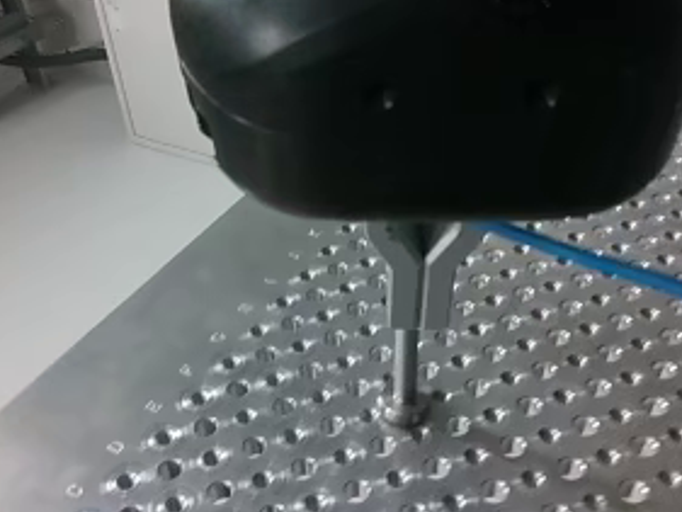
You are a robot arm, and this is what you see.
In this image, is point column 646, row 200 over 55 centimeters away from the camera?
[A] Yes [B] No
Answer: [B]
Who's closer to the camera, point column 598, row 481 or point column 341, row 241?
[A] point column 341, row 241 [B] point column 598, row 481
Answer: [B]
Estimate how far point column 489, row 289 lies from point column 433, row 442 in the physical scene.
[A] 5 centimeters [B] 9 centimeters [C] 16 centimeters [D] 3 centimeters
Answer: [B]
Estimate the camera's range to point column 489, row 289.
[A] 32 centimeters [B] 48 centimeters
Answer: [A]
How much is the distance from point column 341, row 241 to point column 151, row 66?
[A] 63 centimeters [B] 136 centimeters
Answer: [B]
hey which is further back, point column 151, row 66 or point column 433, row 442
[A] point column 151, row 66 [B] point column 433, row 442
Answer: [A]
How far is it from point column 27, row 321 over to point column 598, row 481?
[A] 125 centimeters [B] 69 centimeters
Answer: [A]
